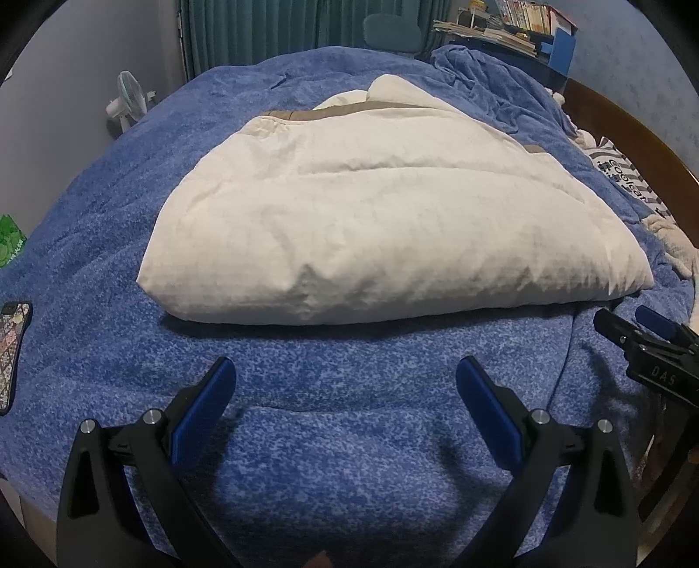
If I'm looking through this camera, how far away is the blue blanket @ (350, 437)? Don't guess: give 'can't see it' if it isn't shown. About 11.6 cm.
